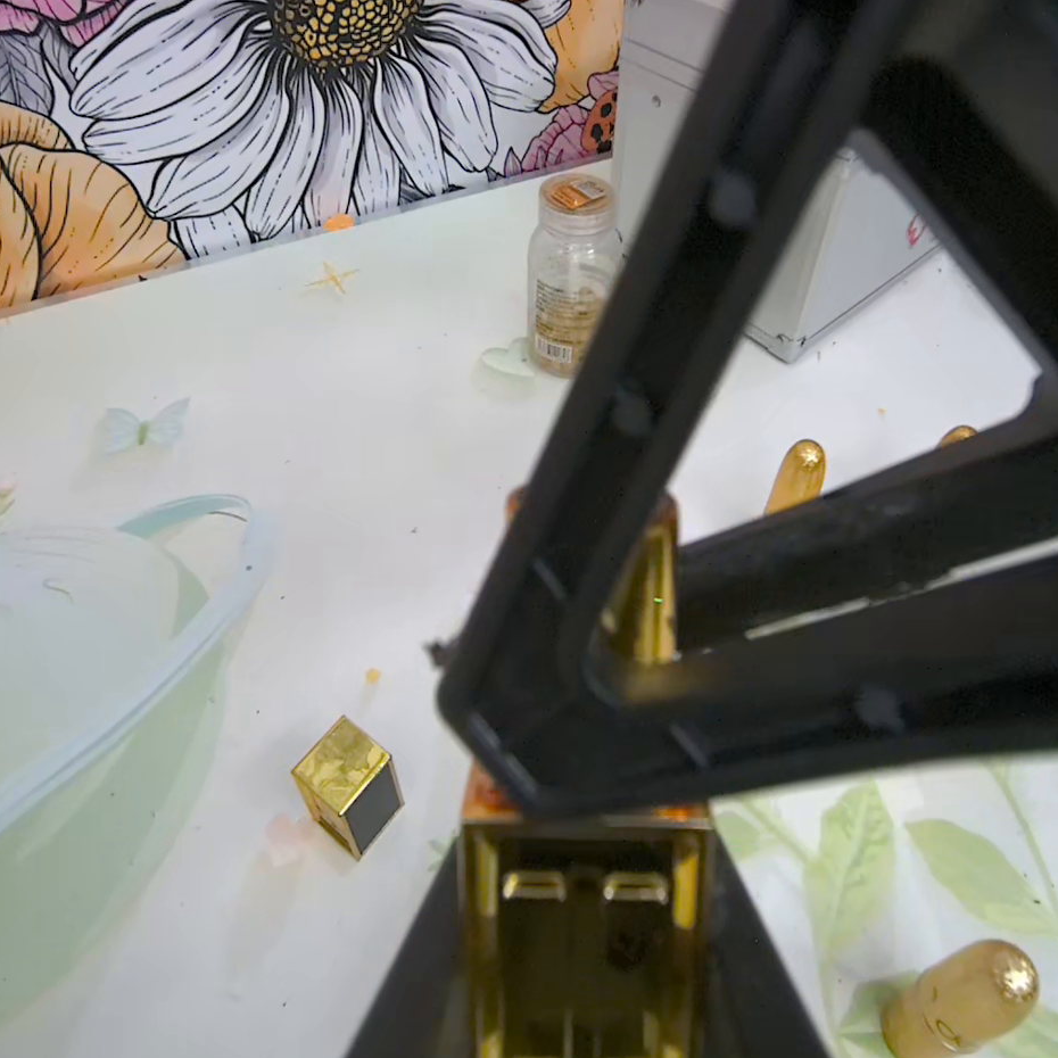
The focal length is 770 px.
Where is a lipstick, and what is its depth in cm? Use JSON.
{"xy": [584, 961], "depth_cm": 7.3}
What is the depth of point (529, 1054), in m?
0.075
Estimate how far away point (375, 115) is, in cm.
54.2
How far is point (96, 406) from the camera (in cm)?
40.5
